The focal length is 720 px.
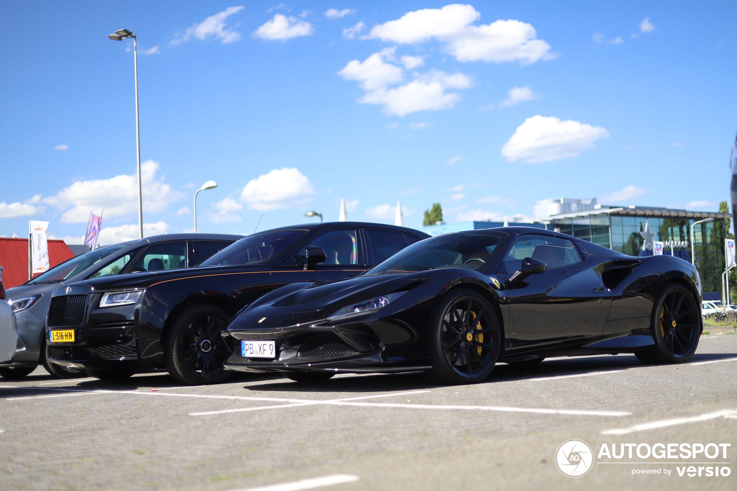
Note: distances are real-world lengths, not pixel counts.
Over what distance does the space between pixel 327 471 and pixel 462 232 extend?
455 centimetres

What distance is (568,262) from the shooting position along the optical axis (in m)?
6.75

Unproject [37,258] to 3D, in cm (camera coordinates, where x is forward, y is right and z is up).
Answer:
(2252, -1035, -39)

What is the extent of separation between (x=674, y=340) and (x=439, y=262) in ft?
8.93

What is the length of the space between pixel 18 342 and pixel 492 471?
715cm

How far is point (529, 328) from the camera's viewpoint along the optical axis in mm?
6105

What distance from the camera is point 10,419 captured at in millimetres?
4656

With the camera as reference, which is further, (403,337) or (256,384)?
(256,384)

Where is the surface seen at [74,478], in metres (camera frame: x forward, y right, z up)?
(2.85, -1.17, -0.92)

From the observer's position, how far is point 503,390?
16.7 ft

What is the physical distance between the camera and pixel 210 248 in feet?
28.8

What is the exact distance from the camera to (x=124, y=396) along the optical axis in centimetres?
581

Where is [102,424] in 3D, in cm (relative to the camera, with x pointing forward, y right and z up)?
(426, -157, -106)

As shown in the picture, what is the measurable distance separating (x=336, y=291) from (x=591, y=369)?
8.68 feet

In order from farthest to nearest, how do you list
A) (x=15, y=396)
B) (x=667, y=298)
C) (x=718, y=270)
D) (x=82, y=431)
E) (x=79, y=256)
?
1. (x=718, y=270)
2. (x=79, y=256)
3. (x=667, y=298)
4. (x=15, y=396)
5. (x=82, y=431)

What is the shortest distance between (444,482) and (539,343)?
12.5 ft

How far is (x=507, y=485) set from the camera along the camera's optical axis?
8.24ft

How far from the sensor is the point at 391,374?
6.90 m

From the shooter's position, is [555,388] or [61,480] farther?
[555,388]

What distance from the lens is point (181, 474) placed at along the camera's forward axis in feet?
9.23

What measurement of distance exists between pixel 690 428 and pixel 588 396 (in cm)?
123

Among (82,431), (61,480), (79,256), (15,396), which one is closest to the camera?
(61,480)
